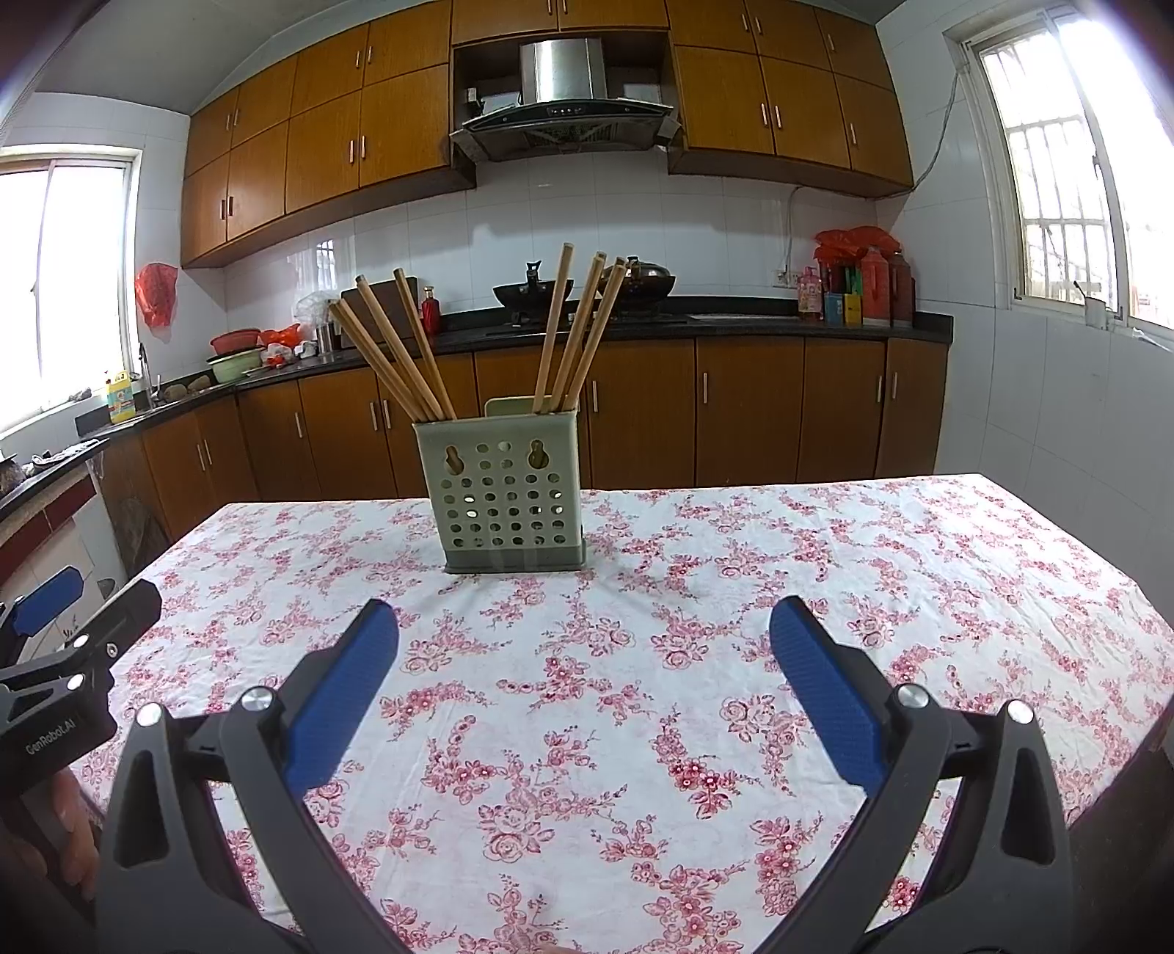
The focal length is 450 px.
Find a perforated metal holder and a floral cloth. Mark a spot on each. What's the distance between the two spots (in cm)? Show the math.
Perforated metal holder: at (503, 472), depth: about 34.5 cm
Floral cloth: at (588, 756), depth: about 20.6 cm
Offset across the image: about 16.5 cm
Depth offset = 34.5 - 20.6 = 13.9 cm
Straight-line distance = sqrt(offset across the image^2 + depth offset^2) = sqrt(16.5^2 + 13.9^2) = 21.6 cm
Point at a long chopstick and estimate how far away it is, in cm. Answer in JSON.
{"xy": [417, 385], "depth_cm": 30.6}
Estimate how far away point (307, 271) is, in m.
1.781
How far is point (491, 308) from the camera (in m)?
1.867
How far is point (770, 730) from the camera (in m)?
0.208
